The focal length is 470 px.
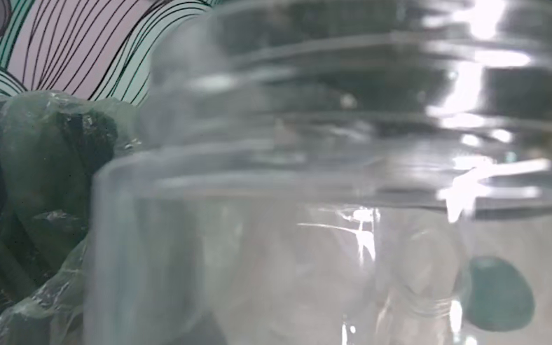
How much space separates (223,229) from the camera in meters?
0.06

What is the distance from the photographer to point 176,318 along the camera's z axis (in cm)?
5.7

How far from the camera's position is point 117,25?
0.74m

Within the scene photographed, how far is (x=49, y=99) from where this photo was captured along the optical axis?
32.1 cm

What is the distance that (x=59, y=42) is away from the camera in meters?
0.68

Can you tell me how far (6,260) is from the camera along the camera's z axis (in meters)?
0.38
